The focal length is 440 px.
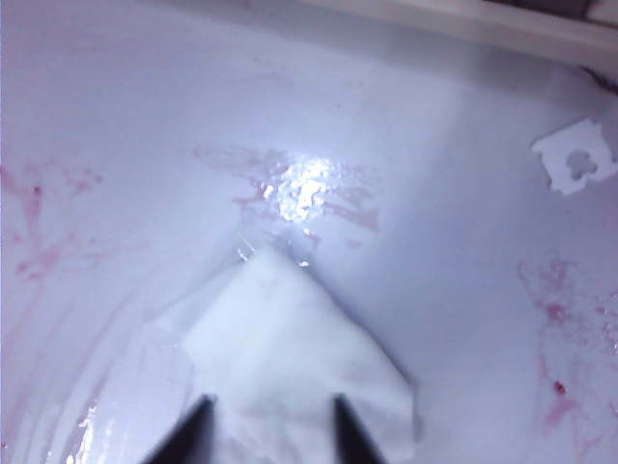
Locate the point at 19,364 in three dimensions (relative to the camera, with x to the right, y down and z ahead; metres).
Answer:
(-0.111, 0.051, 0.166)

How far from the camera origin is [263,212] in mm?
163

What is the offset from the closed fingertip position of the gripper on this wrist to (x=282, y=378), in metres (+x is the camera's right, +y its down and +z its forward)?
(-0.003, 0.017, 0.064)

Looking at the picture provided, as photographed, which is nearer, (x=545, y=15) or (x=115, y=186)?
(x=545, y=15)

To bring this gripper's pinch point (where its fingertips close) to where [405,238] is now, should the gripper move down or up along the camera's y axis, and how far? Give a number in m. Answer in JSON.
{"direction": "up", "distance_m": 0.034}

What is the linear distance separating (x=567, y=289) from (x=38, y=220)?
0.20 m

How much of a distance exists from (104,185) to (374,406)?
129 mm

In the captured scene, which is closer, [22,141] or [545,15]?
[545,15]

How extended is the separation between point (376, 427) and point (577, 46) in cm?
14.0

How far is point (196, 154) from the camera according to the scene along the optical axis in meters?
0.17

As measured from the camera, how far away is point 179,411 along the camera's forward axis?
0.16 meters

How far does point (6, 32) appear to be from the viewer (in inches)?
6.86

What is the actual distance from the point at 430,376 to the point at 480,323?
2.6 cm

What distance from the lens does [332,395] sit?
0.16 metres

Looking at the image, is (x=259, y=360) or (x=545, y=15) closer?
(x=545, y=15)

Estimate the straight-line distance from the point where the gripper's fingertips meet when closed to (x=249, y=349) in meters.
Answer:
0.07

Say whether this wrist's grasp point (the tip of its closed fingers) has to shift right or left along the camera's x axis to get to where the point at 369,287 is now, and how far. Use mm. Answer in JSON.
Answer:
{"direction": "right", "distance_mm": 29}

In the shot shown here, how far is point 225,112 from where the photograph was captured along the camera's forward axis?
16.6 centimetres

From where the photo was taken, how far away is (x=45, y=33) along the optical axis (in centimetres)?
17.3

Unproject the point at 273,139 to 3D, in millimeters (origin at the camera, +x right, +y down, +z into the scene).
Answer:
(-15, -34, 164)

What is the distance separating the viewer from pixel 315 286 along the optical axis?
161 mm

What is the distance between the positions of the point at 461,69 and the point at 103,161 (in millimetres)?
138

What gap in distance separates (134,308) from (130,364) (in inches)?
0.81

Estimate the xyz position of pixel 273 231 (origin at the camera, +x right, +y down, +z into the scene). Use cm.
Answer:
(-1.5, 0.0, 16.3)

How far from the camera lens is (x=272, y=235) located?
0.16 meters
